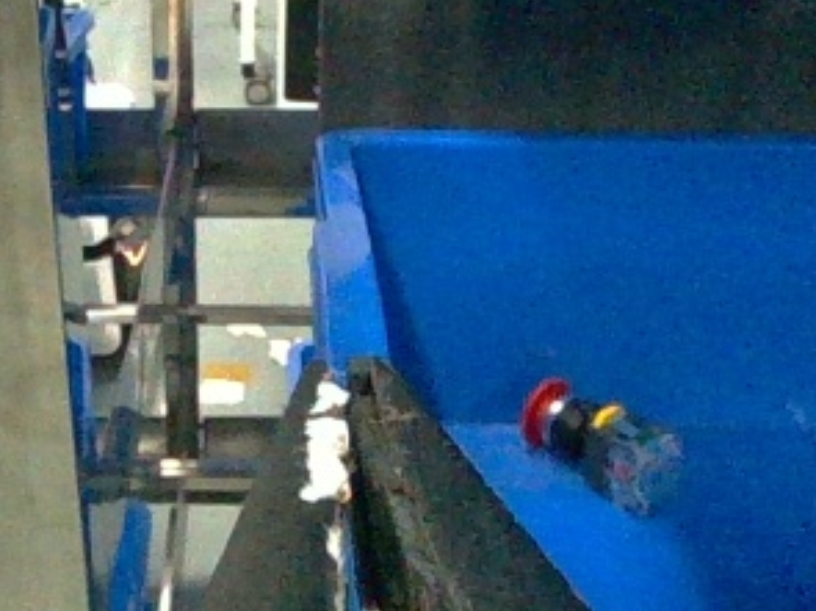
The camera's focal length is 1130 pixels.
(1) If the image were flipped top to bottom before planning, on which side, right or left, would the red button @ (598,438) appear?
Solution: right
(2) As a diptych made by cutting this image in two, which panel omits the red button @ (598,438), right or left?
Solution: left
